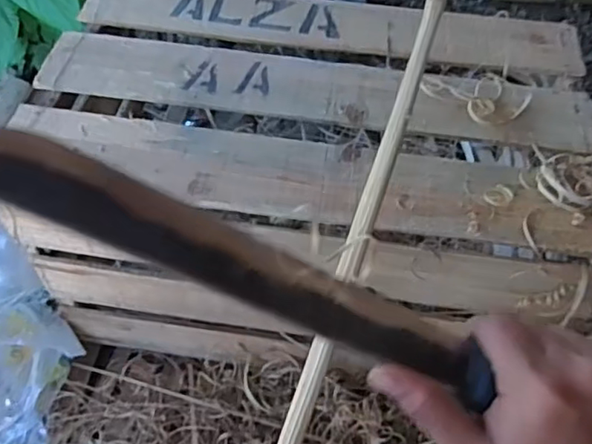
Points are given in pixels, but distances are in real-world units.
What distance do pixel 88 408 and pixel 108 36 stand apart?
0.476 m

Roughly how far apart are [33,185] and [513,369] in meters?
0.231

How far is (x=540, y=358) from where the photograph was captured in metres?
0.276

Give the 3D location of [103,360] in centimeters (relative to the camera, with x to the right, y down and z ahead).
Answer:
(-26.9, 19.3, 82.2)

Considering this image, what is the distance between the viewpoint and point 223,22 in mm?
690

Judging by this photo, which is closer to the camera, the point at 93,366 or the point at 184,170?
the point at 184,170

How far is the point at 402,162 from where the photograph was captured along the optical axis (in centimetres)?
56.6

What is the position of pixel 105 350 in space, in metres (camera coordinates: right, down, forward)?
(-0.270, 0.180, 0.828)

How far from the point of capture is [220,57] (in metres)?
0.647

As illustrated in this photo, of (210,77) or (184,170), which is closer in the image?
(184,170)

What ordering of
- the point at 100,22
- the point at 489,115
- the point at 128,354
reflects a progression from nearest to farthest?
the point at 489,115 → the point at 100,22 → the point at 128,354

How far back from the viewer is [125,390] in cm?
78.3

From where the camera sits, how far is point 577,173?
0.562 metres

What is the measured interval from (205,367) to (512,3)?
1071mm

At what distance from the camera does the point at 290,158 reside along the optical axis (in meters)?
0.569

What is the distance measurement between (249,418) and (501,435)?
50.6 centimetres

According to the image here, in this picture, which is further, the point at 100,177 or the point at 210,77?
the point at 210,77

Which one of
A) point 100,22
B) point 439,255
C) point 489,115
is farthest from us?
point 100,22

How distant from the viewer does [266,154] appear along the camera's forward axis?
56.8cm

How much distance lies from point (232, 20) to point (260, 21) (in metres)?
0.033

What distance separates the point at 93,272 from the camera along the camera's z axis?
0.677 metres

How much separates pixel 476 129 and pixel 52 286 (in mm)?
513

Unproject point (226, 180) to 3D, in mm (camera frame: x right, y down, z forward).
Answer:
(-66, -39, 550)
